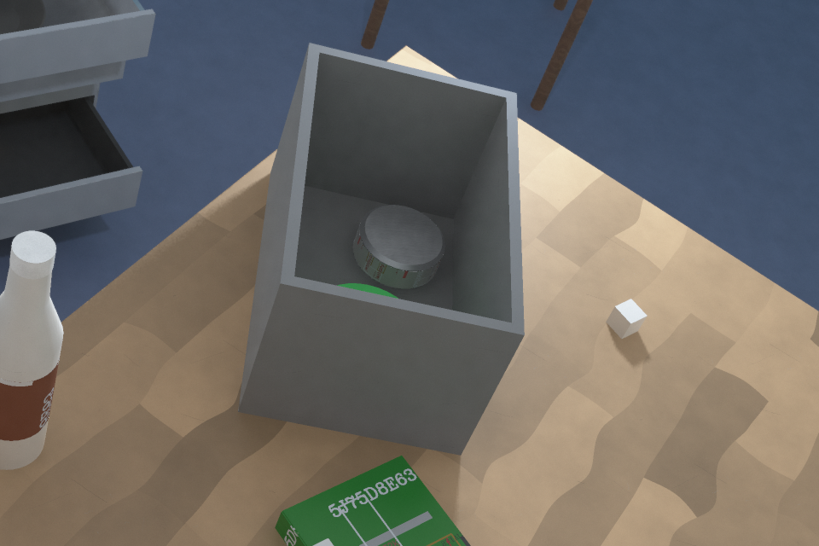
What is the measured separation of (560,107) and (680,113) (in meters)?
0.293

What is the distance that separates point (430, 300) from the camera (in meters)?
1.416

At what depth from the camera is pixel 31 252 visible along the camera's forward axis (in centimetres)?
102.1

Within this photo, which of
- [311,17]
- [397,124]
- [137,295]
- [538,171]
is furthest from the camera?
[311,17]

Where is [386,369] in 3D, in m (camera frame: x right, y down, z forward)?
(-0.019, 0.080, 1.222)

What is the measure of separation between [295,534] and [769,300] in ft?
2.061

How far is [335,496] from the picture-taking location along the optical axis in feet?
3.968

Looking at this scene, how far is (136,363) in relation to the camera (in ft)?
4.177

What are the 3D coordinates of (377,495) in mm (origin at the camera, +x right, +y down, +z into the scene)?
(-26, 183, 1222)

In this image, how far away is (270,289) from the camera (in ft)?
3.980

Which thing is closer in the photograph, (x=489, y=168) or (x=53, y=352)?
(x=53, y=352)

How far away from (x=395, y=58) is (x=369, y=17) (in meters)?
1.435

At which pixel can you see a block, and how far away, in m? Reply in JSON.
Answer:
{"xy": [626, 318], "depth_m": 1.444}

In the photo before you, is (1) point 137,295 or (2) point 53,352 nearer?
(2) point 53,352

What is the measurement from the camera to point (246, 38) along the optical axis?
301.4 centimetres

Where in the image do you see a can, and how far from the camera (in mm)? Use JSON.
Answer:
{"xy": [398, 246], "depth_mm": 1402}

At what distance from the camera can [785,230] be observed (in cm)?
309.1

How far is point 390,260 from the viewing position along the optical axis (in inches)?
54.62

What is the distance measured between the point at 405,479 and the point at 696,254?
493 mm
